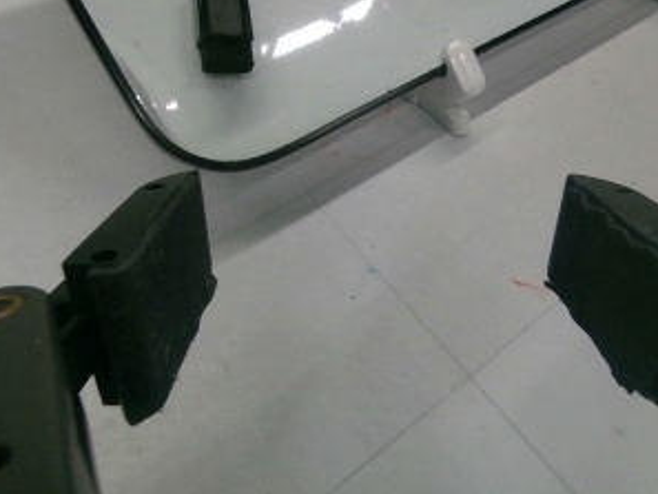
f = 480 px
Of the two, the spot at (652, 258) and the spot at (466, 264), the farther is the spot at (466, 264).
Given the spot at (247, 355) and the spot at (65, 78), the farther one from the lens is the spot at (65, 78).
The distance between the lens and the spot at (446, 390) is 150 millimetres.
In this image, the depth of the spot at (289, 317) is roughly 164 millimetres.
